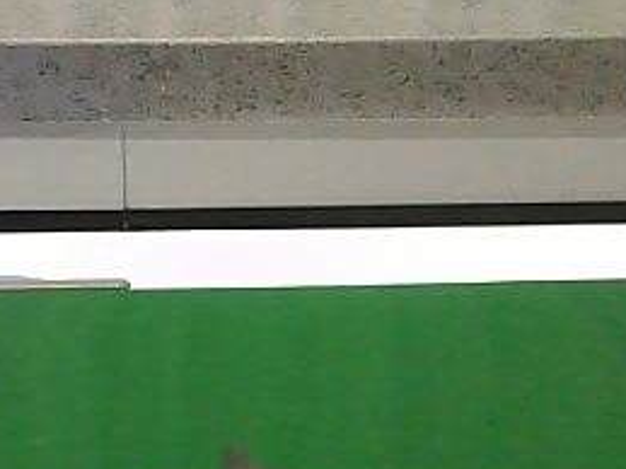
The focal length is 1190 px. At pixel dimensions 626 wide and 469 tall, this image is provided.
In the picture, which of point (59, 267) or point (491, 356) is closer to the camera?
point (491, 356)

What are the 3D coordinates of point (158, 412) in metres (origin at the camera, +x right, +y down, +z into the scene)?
(-0.043, 0.049, 0.326)

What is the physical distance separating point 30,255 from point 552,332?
0.275m

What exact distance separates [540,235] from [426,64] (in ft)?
0.336

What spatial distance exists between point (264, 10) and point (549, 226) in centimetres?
17.4

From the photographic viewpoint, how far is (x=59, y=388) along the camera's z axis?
1.099ft

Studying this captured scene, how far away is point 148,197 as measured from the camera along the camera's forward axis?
0.580m

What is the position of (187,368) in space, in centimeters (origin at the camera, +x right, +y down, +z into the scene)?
(-3.7, 3.9, 34.6)

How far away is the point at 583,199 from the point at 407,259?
102 millimetres

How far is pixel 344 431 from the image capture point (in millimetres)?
322

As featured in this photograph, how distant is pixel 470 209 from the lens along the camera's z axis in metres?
0.601

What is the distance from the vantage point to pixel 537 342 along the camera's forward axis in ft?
1.199

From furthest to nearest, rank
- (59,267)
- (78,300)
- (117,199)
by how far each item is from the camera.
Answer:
1. (117,199)
2. (59,267)
3. (78,300)

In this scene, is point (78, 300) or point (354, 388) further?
point (78, 300)

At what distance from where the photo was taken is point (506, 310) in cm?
38.1

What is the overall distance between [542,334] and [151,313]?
0.395 feet

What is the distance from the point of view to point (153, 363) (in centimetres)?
34.8

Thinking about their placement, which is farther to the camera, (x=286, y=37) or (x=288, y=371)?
(x=286, y=37)

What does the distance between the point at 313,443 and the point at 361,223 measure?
11.45 inches

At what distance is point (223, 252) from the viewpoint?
1.840 feet

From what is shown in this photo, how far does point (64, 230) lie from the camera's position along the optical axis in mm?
581

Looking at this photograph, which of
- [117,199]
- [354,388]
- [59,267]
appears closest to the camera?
[354,388]

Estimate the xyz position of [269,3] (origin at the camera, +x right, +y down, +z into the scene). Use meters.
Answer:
(-0.022, -0.113, 0.593)
